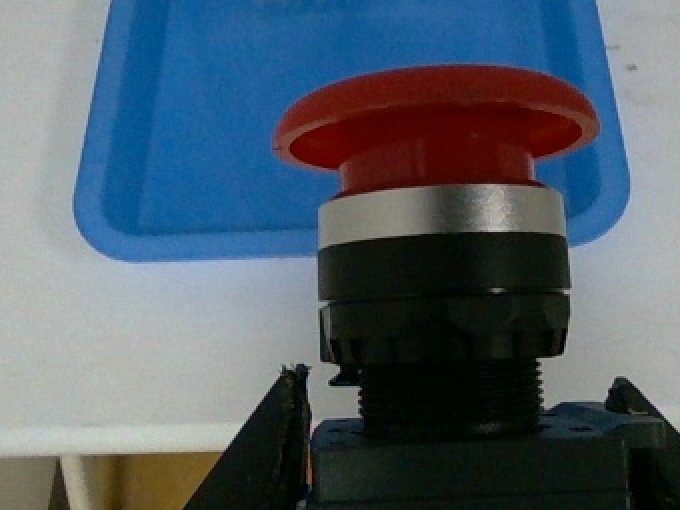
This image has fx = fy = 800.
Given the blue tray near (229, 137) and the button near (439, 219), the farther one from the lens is the blue tray.
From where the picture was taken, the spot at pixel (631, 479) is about 82 mm away.
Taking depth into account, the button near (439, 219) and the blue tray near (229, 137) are 361 mm apart.
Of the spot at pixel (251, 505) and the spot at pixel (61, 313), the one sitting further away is the spot at pixel (61, 313).
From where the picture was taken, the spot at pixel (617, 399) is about 99 mm away.
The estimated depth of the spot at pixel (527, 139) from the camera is 87 mm.
